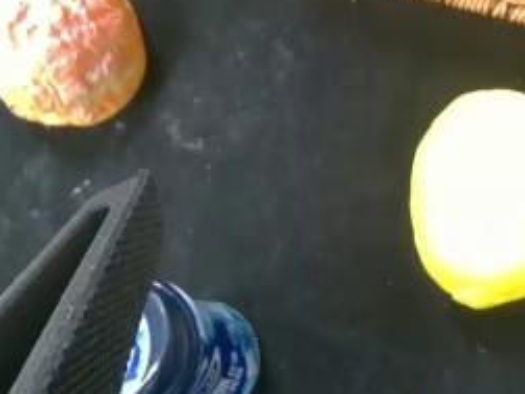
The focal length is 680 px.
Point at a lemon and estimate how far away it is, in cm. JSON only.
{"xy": [492, 167], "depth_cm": 23.2}
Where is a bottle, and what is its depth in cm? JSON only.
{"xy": [190, 372], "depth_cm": 22.4}
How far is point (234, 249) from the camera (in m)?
0.302
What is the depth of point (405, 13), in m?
0.314
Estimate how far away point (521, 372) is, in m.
0.264
